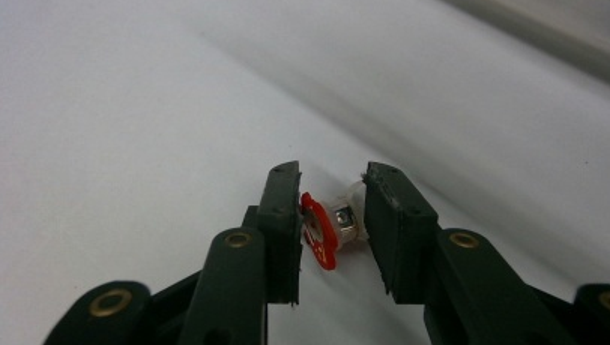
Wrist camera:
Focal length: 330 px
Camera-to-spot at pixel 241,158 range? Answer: The depth is 5.0 in.
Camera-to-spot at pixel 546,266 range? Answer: The depth is 4.1 in.
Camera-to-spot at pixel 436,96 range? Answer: The depth is 4.8 in.
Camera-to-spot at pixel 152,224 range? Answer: The depth is 4.9 in.
